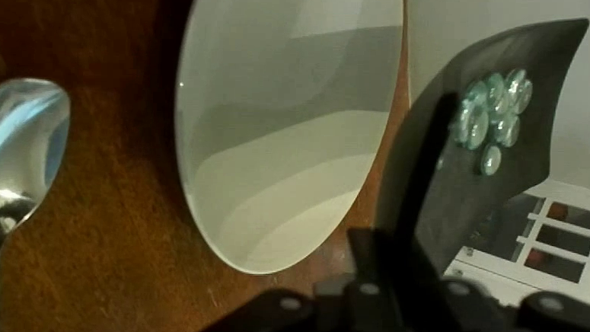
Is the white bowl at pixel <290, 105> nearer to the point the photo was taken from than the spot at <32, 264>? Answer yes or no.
no
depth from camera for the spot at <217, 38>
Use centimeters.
26.9 centimeters
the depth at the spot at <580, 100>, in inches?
77.9 inches
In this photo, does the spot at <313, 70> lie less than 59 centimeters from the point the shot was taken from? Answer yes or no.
yes
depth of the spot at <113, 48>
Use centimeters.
23.2 centimeters
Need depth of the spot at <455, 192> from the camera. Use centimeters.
18.4 centimeters
